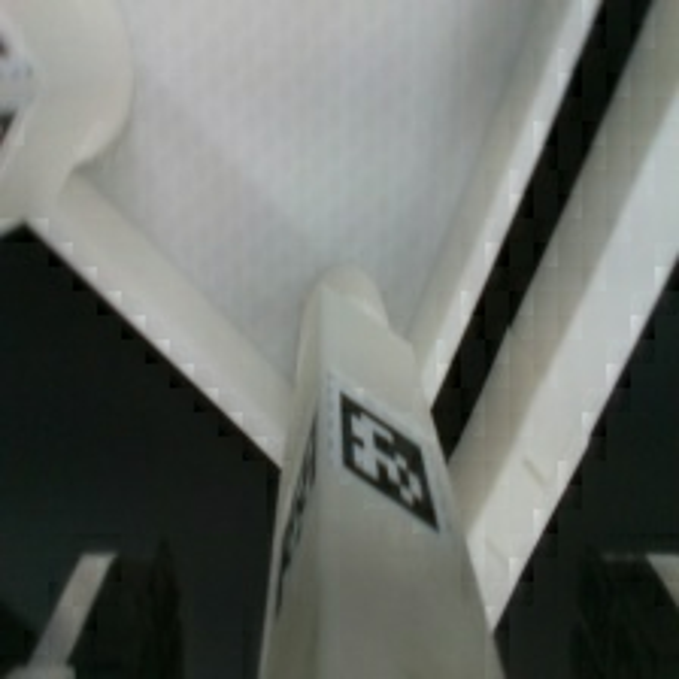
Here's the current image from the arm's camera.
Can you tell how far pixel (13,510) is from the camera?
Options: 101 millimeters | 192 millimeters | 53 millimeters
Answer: 192 millimeters
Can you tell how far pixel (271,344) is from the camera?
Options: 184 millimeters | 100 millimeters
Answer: 184 millimeters
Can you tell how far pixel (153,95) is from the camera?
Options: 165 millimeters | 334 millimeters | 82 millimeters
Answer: 165 millimeters
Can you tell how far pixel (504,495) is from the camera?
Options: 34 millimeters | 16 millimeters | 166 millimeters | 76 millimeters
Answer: 166 millimeters
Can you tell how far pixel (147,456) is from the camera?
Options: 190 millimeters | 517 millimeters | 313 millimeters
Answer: 190 millimeters
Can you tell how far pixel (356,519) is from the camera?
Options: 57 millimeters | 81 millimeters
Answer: 81 millimeters
